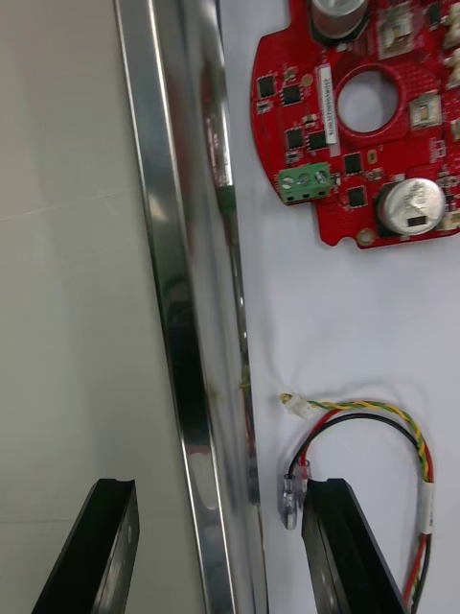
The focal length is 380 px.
Point (225, 75) — depth? No need to be exact.
12 cm.
Point (126, 145) — depth? No need to be exact.
13 cm.
Point (13, 250) — depth? No need to be exact.
14 cm.
Point (265, 370) — depth? No need to be exact.
14 cm.
Point (324, 222) — depth? No need to be exact.
13 cm.
Point (292, 277) — depth? No need to be exact.
14 cm.
How far is point (255, 147) from me, looking through this camera? No need to be exact.
13 cm.
